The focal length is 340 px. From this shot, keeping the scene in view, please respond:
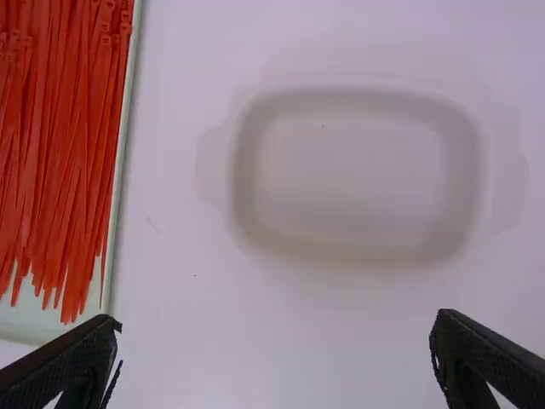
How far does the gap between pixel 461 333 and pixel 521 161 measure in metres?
0.25

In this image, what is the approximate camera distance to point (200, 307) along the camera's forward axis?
301mm

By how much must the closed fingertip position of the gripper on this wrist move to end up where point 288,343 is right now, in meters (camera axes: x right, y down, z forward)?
(0.012, 0.084, 0.198)

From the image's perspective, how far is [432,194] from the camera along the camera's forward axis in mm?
273

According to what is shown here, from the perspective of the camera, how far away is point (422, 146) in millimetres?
274

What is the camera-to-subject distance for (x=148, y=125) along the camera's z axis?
0.30 m

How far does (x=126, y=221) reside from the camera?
0.31m

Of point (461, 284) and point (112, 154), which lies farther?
point (112, 154)

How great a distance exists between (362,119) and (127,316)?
27.5cm

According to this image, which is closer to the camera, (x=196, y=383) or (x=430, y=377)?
(x=430, y=377)

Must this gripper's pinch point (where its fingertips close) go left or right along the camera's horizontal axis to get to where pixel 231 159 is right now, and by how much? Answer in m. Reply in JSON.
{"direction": "left", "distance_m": 0.034}

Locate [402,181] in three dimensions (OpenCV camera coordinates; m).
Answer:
(0.107, -0.022, 0.277)

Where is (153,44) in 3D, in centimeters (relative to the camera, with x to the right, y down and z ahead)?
(-10.9, -14.9, 30.2)

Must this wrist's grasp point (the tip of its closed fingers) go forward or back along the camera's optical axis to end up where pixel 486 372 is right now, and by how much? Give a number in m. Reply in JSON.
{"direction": "back", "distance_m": 0.023}

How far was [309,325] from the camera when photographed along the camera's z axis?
29.0cm

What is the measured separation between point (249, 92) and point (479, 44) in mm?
194

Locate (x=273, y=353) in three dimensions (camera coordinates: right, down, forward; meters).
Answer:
(0.000, 0.128, 0.294)

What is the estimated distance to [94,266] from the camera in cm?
31.0

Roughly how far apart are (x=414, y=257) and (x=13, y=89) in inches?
15.43

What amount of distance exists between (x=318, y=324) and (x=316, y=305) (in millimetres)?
16

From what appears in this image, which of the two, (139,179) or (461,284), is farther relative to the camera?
(139,179)

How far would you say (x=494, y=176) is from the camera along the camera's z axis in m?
0.27

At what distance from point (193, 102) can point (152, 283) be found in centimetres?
16.8

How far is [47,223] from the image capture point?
310 millimetres

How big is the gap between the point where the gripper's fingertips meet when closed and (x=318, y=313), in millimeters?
205
